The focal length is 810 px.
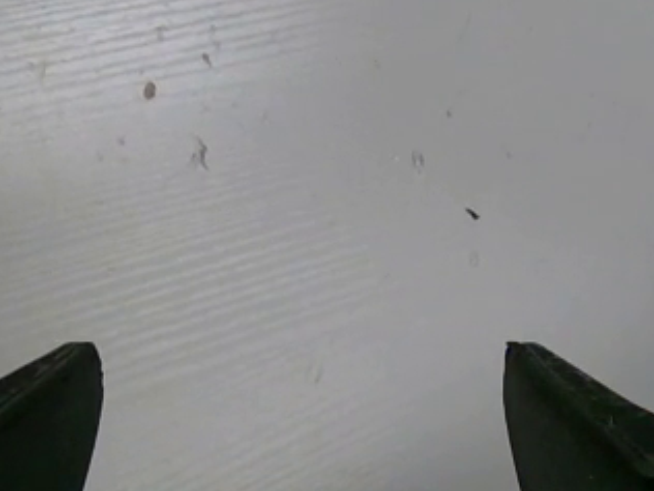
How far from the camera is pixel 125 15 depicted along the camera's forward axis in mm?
273

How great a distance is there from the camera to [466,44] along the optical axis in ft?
1.119

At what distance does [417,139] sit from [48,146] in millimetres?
141

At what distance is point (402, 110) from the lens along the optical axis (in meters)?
0.322

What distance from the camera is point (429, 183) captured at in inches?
12.74

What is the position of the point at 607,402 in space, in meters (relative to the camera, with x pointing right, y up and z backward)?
(0.038, -0.021, -0.109)

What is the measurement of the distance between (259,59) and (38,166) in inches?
3.49

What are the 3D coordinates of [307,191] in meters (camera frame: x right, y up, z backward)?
(-0.007, 0.020, -0.298)

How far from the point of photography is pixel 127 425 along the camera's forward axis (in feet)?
0.844

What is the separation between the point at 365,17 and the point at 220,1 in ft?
0.197

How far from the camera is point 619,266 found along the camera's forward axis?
368 mm

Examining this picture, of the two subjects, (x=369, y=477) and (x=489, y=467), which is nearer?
(x=369, y=477)

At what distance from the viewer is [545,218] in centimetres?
35.0

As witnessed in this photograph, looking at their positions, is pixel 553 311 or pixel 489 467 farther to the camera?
pixel 553 311

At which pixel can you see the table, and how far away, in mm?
(284,177), 294 mm

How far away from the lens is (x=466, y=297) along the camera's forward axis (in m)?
0.326

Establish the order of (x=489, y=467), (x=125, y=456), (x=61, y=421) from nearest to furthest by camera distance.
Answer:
(x=61, y=421) → (x=125, y=456) → (x=489, y=467)

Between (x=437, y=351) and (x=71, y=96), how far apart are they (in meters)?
0.163
